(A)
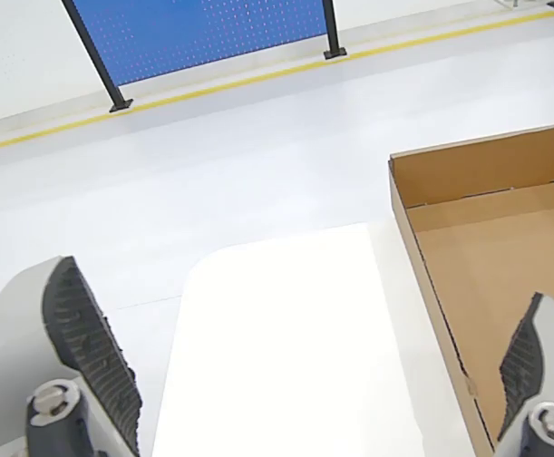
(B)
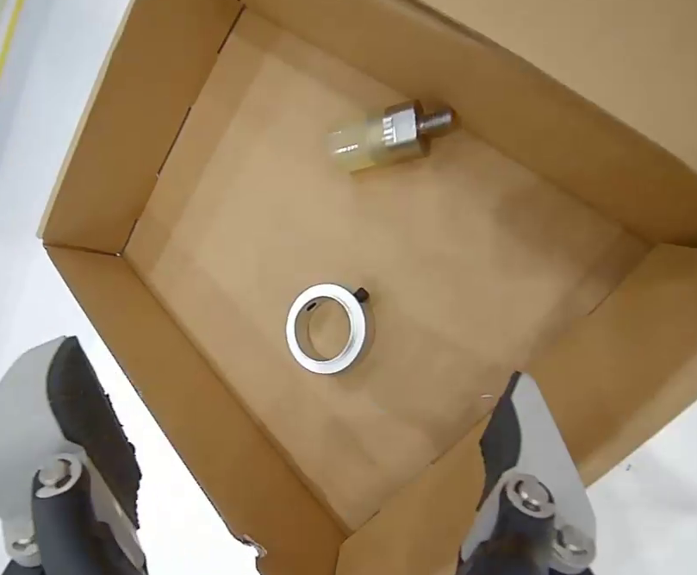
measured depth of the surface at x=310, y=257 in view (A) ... 0.43 metres
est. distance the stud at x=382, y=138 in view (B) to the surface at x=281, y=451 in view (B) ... 0.18 metres
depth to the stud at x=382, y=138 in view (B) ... 0.21 metres
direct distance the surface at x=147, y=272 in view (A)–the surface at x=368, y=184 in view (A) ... 0.87 metres
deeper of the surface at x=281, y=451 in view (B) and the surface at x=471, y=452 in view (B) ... the surface at x=281, y=451 in view (B)
